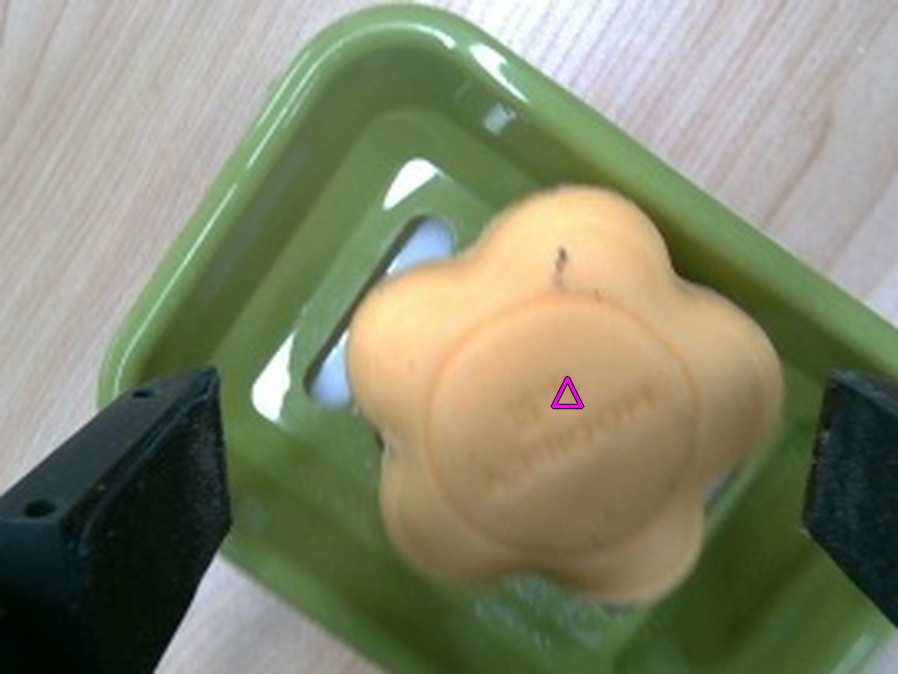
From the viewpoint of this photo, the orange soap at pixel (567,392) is 4 in away.
